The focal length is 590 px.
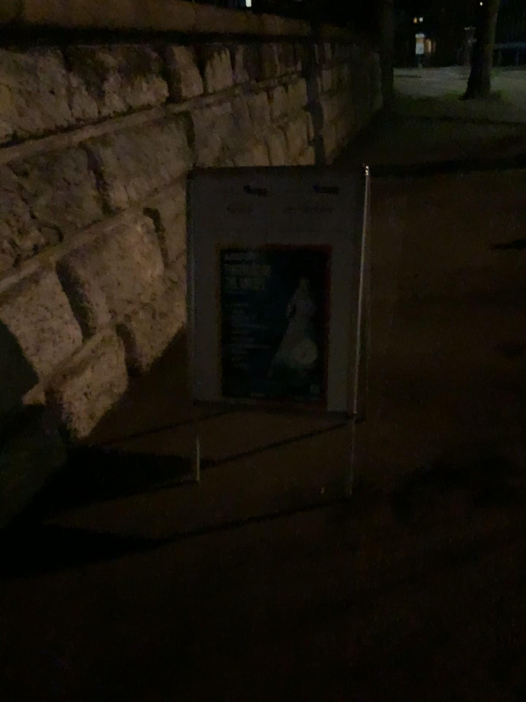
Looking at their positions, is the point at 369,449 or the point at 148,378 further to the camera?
the point at 148,378

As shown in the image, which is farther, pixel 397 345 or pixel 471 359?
pixel 397 345

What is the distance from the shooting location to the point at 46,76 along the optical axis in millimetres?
2434

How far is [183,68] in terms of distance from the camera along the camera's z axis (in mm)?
3887

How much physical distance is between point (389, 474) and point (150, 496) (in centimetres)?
93

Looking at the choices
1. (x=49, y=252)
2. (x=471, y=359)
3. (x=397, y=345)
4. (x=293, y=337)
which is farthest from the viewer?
(x=397, y=345)

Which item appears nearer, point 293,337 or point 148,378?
point 293,337

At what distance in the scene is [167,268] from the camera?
3686mm

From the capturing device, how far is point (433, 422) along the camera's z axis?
2.64 metres

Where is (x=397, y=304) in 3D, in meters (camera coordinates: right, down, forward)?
(0.93, -0.27, 4.05)

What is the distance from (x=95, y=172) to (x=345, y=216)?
1.44m

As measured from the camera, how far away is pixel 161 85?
139 inches

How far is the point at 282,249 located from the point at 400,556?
111 cm

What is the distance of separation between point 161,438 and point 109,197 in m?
1.26

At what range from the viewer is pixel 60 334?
2.52 m

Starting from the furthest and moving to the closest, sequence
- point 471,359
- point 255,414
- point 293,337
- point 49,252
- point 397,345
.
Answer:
point 397,345
point 471,359
point 255,414
point 49,252
point 293,337

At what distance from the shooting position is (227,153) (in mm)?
4855

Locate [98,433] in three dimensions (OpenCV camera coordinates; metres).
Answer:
(-0.75, 0.41, 2.71)

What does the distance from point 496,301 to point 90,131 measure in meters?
2.77

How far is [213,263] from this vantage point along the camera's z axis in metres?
2.15

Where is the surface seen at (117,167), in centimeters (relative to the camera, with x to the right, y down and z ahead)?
(-75, -92, 307)

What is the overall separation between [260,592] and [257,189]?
1.34 metres

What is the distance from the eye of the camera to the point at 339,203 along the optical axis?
2000 mm
